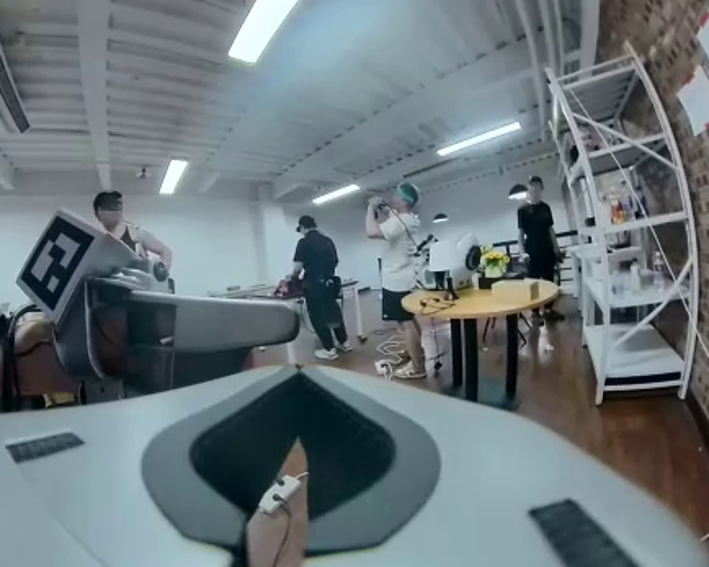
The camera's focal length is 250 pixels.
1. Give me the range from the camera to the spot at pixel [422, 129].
318.4 centimeters
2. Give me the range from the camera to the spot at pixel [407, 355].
236.3 centimeters
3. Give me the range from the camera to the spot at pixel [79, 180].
209.3 centimeters
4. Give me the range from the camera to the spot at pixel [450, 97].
227.8 centimeters
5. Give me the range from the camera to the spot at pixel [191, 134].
224.8 centimeters
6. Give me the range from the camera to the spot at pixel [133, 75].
108.1 centimeters
